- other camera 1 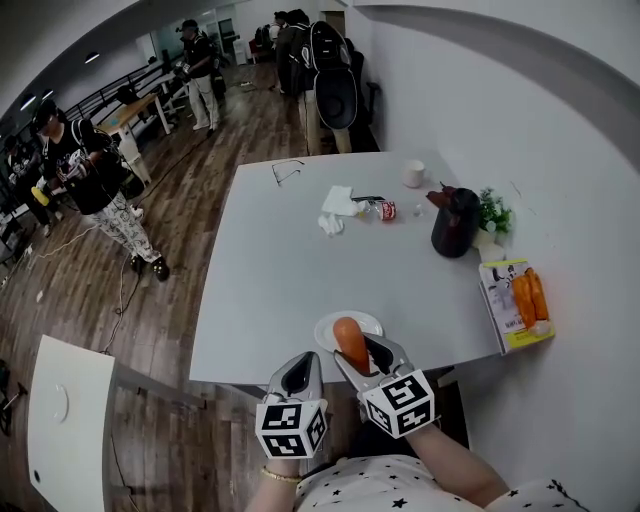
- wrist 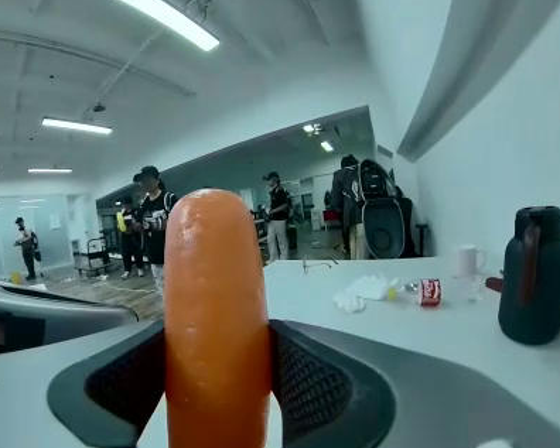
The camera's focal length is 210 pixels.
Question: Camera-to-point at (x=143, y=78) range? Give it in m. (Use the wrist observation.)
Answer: 2.40 m.

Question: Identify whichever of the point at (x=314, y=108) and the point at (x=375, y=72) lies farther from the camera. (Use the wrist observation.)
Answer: The point at (x=314, y=108).

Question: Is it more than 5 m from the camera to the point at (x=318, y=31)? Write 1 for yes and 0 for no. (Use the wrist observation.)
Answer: 0

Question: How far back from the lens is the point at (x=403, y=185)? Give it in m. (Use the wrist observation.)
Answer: 2.36 m.

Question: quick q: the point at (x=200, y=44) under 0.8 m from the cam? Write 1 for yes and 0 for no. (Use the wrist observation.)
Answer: 0

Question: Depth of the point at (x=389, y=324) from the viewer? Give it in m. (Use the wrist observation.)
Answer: 0.44 m.

